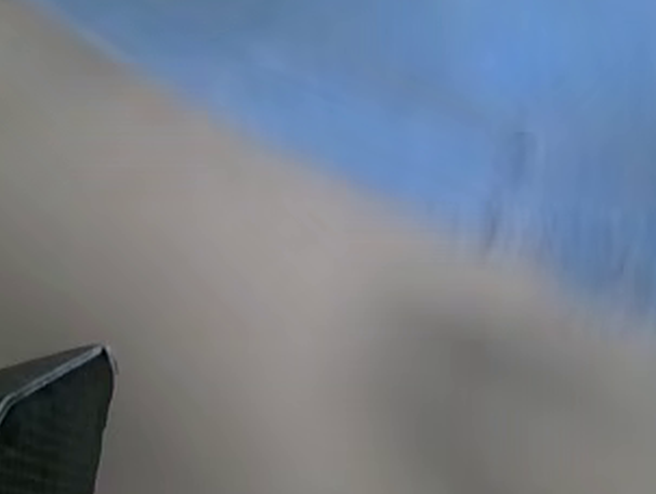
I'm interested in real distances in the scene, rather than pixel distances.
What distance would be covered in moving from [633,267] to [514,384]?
30mm

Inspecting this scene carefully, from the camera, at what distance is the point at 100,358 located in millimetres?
97

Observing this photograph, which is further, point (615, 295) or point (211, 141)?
point (211, 141)

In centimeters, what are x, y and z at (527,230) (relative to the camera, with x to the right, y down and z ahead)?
(3.8, -0.3, 16.3)

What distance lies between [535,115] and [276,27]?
0.076m

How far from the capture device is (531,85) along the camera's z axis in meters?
0.181

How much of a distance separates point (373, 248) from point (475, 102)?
39mm

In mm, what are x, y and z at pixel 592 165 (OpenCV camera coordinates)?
(51, -16, 165)

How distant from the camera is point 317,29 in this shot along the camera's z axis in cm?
21.3

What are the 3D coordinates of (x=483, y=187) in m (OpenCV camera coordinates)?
(0.031, -0.012, 0.172)

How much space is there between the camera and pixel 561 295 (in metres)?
0.153

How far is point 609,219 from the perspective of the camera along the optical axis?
15.7 centimetres

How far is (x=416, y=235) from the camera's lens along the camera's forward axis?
0.563 feet

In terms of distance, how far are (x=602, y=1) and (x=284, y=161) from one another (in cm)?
7.7

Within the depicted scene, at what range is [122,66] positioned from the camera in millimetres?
234

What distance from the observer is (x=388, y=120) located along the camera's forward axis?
190mm

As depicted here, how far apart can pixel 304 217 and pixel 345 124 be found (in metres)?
0.024

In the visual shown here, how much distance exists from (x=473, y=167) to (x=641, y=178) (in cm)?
3.3

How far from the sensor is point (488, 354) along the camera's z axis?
0.152m
